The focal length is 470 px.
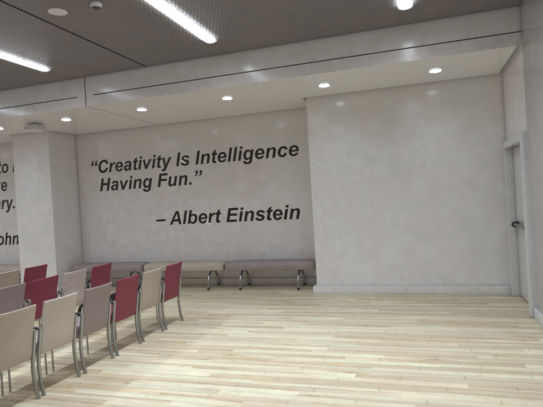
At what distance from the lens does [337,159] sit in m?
8.28

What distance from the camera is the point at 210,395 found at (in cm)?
421

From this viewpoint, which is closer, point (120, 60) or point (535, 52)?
point (535, 52)

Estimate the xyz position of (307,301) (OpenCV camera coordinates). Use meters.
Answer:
(0.60, 1.62, 7.83)

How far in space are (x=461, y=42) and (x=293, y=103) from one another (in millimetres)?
3318

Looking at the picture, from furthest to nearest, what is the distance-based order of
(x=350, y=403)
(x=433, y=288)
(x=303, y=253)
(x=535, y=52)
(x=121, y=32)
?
(x=303, y=253), (x=433, y=288), (x=121, y=32), (x=535, y=52), (x=350, y=403)

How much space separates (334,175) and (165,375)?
15.5 ft

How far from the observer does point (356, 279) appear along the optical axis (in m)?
8.23

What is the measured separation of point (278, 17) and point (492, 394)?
4728 mm

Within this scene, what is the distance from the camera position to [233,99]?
8.15m

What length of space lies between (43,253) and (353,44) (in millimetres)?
7879

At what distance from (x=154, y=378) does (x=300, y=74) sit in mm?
4530

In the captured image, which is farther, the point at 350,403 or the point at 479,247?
the point at 479,247

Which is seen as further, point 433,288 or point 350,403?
point 433,288

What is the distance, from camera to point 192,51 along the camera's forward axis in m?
7.00

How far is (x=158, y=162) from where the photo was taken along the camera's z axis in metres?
10.3

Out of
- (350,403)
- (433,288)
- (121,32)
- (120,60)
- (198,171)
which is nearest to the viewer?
(350,403)

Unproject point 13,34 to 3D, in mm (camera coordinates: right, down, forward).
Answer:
(-3253, -2142, 5929)

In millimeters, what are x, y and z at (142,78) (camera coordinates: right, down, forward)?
(-2107, -2054, 7674)

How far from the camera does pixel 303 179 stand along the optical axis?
935 cm

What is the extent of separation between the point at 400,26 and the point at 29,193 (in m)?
8.41

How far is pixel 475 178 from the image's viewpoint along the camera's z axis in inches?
300

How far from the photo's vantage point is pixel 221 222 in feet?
32.5
